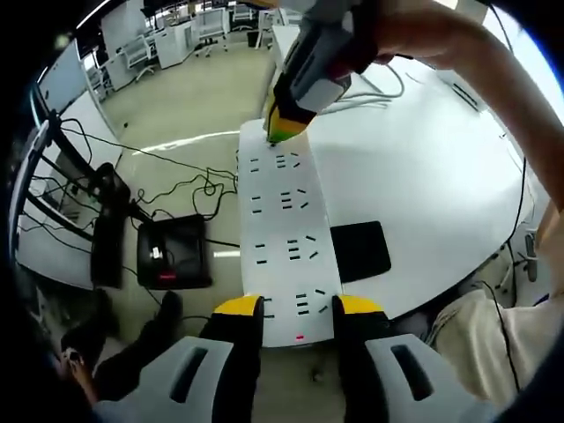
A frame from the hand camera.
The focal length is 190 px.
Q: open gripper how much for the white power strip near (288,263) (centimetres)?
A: roughly 7cm
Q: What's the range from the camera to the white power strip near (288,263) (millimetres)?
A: 134mm from the camera.
